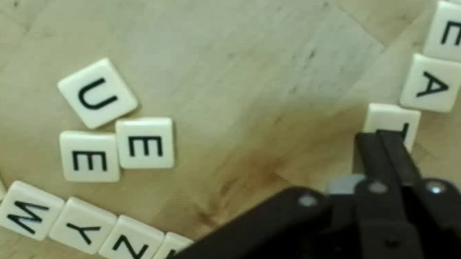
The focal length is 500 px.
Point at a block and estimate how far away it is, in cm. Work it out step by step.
Pixel: (93, 89)
Edges: (80, 69), (114, 118)
Apparent size = sqrt((114 - 80)^2 + (118 - 69)^2) = 60 px
True size ≈ 1.9 cm
Depth = focal length * true size / apparent size = 500 * 1.9 / 60 = 15.8 cm
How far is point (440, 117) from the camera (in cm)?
18.2
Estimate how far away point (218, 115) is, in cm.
17.4
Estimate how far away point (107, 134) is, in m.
0.17
